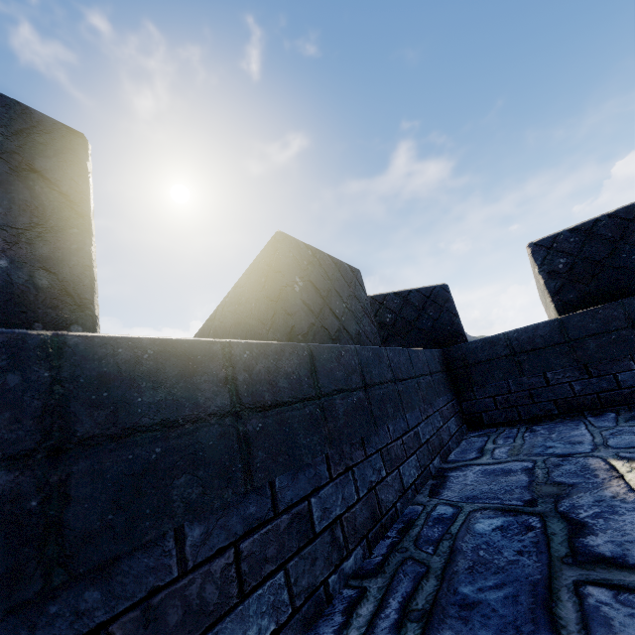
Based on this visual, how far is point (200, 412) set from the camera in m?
1.01

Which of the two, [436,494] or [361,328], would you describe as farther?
[361,328]

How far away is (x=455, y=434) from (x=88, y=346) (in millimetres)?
3460

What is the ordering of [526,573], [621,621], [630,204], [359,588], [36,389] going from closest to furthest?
1. [36,389]
2. [621,621]
3. [526,573]
4. [359,588]
5. [630,204]

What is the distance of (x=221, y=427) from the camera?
105 cm

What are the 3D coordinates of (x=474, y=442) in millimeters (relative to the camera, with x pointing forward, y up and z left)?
(3221, -1263, -1595)

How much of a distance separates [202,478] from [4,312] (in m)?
0.75

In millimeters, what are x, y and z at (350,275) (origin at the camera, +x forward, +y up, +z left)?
(3150, 418, -330)

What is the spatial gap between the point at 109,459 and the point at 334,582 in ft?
3.34

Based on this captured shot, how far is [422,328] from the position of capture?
14.6 feet

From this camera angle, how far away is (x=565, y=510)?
1.47m

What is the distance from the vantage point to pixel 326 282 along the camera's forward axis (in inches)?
105

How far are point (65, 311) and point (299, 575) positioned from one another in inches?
47.4

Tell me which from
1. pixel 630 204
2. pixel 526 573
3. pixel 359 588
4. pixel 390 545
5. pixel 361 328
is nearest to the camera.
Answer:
pixel 526 573

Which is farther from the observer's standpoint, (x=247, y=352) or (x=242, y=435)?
(x=247, y=352)

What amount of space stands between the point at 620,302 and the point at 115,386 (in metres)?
4.28

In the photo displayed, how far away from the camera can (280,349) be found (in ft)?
4.70

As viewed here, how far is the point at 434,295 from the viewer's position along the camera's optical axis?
4664 mm

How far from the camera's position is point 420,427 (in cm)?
256

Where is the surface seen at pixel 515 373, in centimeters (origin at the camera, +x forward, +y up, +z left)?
(361, -64, -225)

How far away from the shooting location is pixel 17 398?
670 millimetres

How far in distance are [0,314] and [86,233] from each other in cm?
41

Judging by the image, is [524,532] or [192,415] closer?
[192,415]
